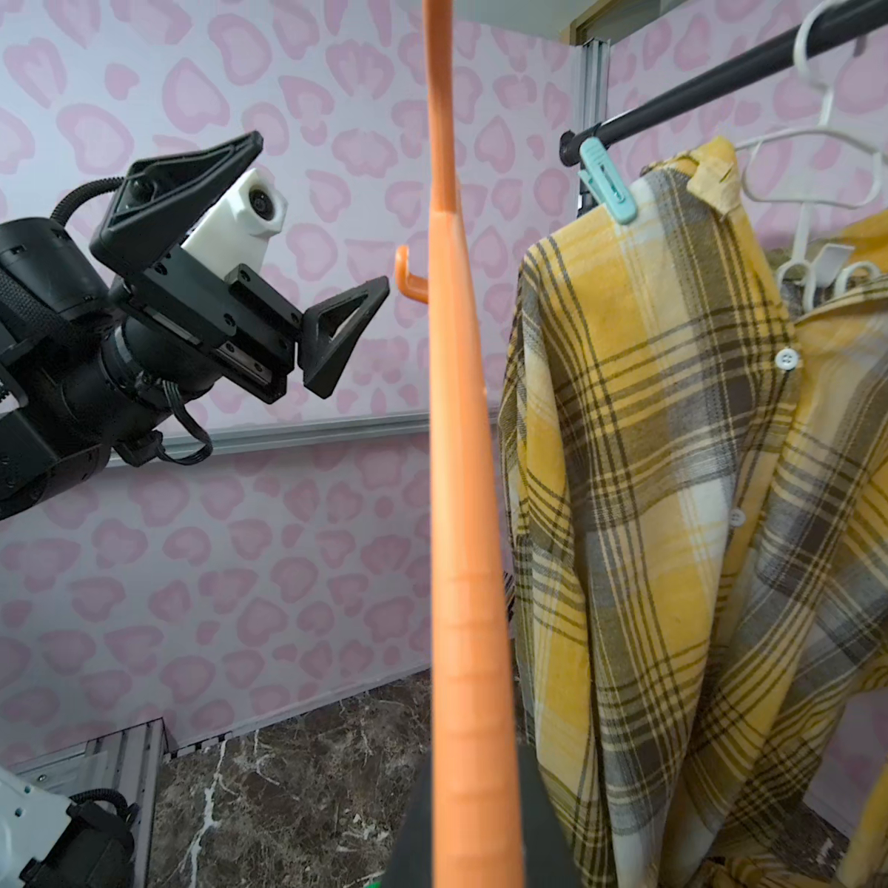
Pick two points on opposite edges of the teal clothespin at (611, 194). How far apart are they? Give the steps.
Actual size ~ 5.9 cm
Edge pixels: (581, 144), (628, 223)
Size in the image = sqrt((628 - 581)**2 + (223 - 144)**2) = 92 px
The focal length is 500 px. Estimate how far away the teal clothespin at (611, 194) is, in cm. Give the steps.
Depth = focal length * actual size / size in the image = 500 * 5.9 / 92 = 32.1 cm
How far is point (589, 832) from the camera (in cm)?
35.0
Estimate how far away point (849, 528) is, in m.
0.369
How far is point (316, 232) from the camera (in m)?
0.699
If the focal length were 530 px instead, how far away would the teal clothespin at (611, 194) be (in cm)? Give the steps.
Depth = focal length * actual size / size in the image = 530 * 5.9 / 92 = 34.0 cm
